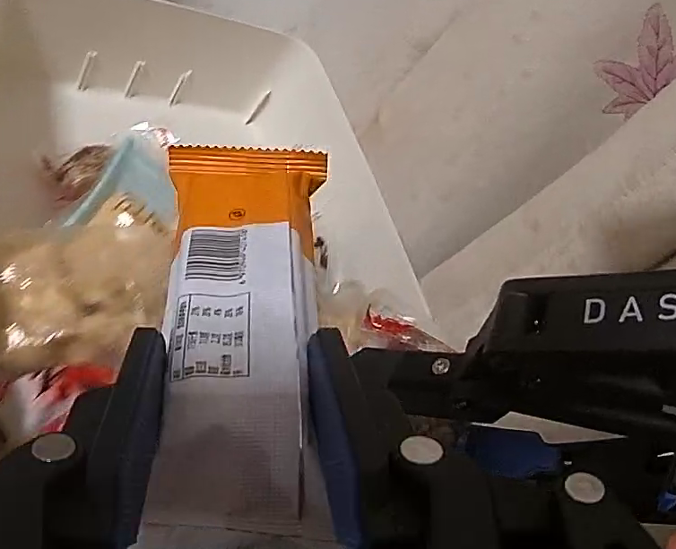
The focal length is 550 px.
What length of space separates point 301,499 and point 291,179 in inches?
3.09

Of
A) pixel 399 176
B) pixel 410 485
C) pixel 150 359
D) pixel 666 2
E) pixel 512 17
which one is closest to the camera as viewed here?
pixel 410 485

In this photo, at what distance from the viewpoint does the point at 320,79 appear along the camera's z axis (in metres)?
0.39

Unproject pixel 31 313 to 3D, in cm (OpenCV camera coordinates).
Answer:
(-11.9, 1.8, 19.4)

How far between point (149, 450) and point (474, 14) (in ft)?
0.91

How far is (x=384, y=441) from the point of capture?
0.283 feet

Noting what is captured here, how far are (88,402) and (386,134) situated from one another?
287mm

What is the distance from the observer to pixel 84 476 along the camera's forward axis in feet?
0.24

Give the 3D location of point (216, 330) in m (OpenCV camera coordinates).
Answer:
(-0.026, 0.012, 0.118)

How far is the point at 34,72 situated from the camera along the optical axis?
311mm

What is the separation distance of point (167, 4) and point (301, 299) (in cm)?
28.9

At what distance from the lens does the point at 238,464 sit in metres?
0.11

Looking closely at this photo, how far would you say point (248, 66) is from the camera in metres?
0.40

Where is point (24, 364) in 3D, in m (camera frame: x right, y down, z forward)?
(-0.117, 0.037, 0.186)

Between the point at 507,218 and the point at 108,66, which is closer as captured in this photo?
the point at 507,218

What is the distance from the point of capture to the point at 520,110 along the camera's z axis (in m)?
0.27

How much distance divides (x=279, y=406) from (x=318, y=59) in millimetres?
338

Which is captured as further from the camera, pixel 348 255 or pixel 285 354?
pixel 348 255

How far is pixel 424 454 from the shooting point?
0.270ft

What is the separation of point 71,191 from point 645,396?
29.4 cm

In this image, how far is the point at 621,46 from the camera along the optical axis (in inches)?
8.96

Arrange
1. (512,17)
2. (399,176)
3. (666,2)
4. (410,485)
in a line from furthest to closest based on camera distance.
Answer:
(399,176) → (512,17) → (666,2) → (410,485)

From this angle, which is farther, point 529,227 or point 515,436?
point 529,227
